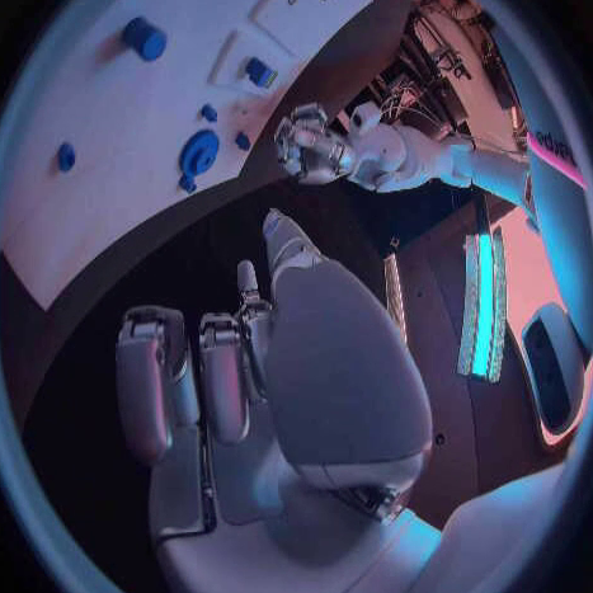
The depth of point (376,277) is 210.7 cm.
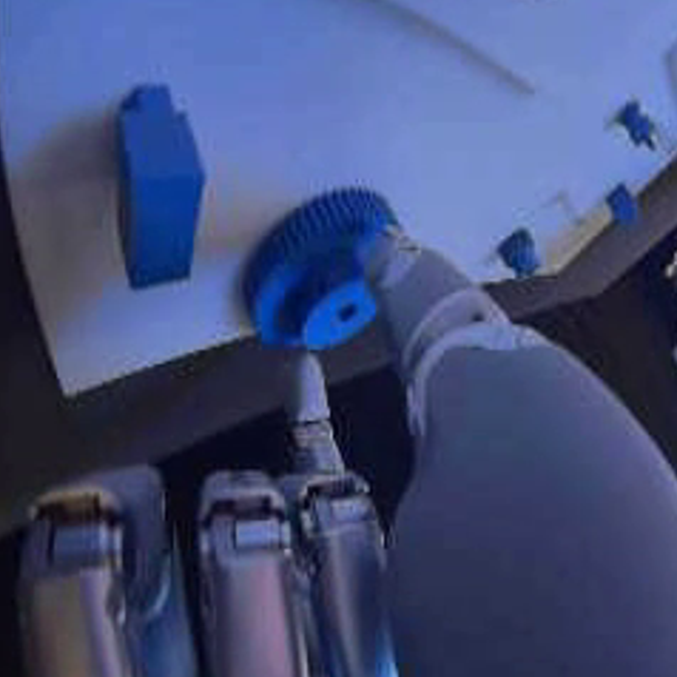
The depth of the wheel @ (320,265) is 12.9 cm.
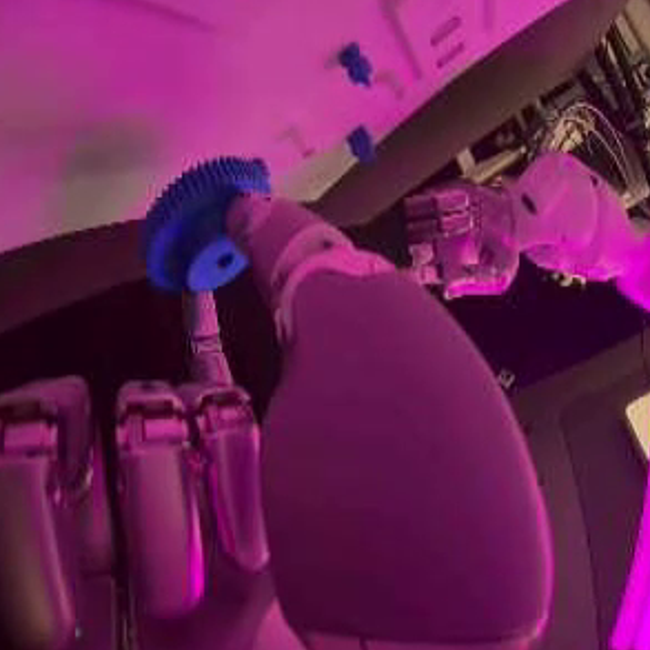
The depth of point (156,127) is 11.2 cm.
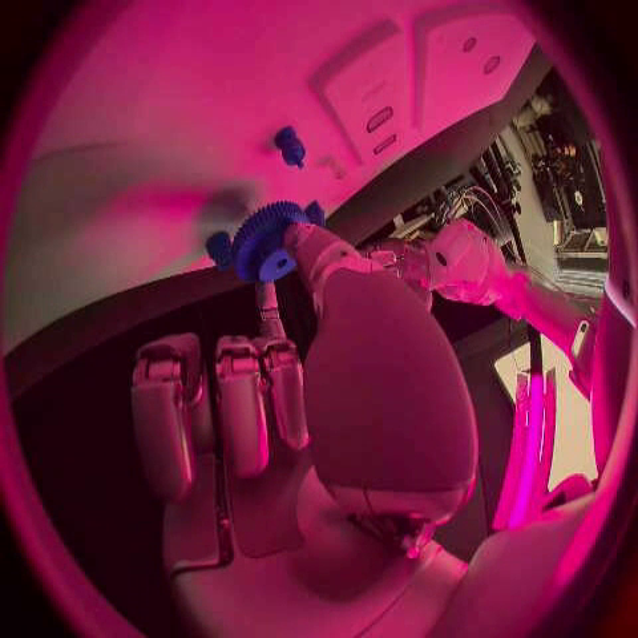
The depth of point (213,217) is 11.3 cm.
